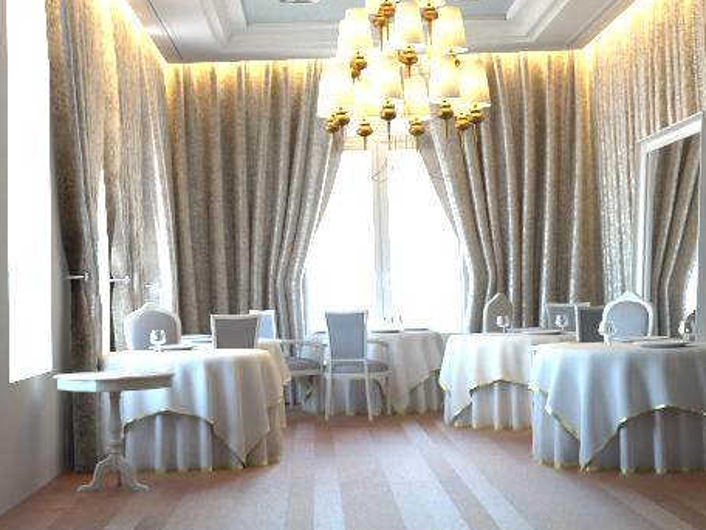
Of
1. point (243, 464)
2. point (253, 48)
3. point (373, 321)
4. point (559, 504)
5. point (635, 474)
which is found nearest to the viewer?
point (559, 504)

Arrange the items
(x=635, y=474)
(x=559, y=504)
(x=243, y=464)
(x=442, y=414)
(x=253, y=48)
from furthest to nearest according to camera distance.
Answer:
(x=253, y=48) → (x=442, y=414) → (x=243, y=464) → (x=635, y=474) → (x=559, y=504)

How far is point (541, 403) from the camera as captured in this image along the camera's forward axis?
34.2 feet

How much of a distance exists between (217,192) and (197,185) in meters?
0.39

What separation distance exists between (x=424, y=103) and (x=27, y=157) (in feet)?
12.2

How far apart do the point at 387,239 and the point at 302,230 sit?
1169 millimetres

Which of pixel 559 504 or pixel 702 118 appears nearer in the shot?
pixel 559 504

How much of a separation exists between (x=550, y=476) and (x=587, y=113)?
783 centimetres

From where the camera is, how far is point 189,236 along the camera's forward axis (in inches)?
638

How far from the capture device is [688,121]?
11.5 metres

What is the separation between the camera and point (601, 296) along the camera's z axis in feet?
54.4

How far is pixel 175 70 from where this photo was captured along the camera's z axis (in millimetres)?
16321

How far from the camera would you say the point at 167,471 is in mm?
10150

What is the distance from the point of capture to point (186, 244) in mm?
16176

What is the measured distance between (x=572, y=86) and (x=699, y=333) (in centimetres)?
623

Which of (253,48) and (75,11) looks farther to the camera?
(253,48)

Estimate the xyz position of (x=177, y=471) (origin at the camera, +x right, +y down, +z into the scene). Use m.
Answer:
(-1.29, 1.51, 10.14)

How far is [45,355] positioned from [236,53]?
6706 millimetres

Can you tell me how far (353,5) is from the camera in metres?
14.6

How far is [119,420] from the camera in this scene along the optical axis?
30.6ft

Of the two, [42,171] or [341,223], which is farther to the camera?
[341,223]

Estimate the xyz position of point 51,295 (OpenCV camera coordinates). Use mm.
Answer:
(-2191, 224, 9906)

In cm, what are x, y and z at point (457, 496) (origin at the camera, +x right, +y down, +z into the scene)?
(64, 142, 877)
